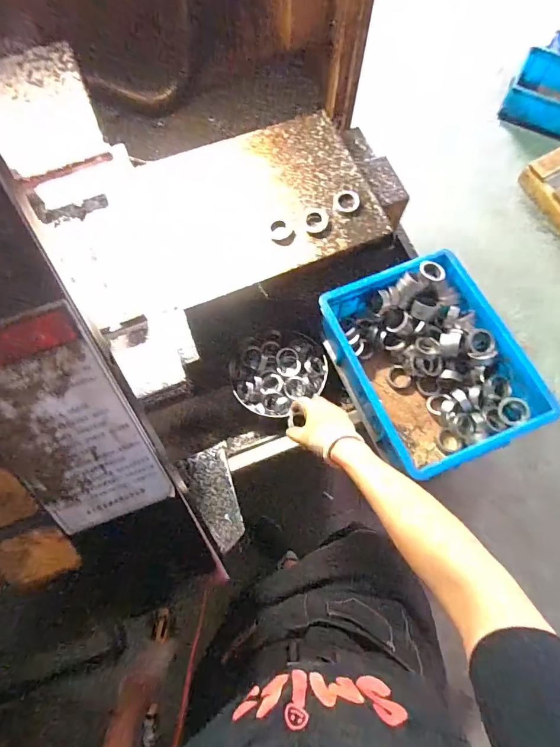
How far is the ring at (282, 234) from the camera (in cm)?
72.6
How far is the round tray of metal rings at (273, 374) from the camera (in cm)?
81.7
